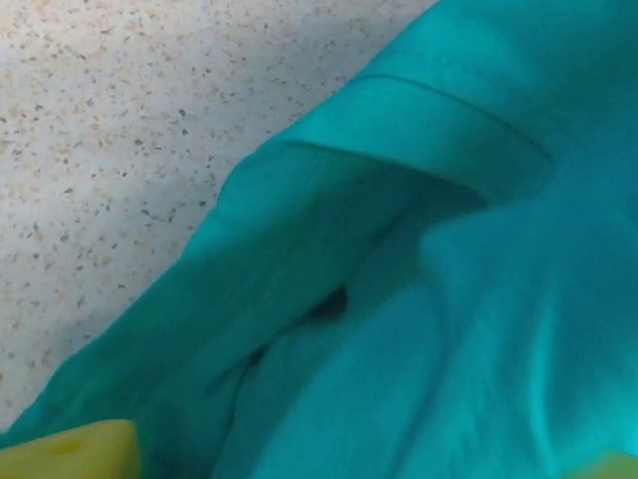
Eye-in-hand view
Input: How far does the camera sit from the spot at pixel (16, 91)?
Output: Depth: 25.1 cm.
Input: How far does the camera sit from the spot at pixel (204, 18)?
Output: Depth: 28.8 cm.
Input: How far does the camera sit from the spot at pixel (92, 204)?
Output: Depth: 23.1 cm.
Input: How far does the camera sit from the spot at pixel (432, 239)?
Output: Depth: 8.2 cm.
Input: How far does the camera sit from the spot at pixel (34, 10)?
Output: Depth: 27.4 cm.
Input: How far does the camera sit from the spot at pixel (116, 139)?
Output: Depth: 24.7 cm.
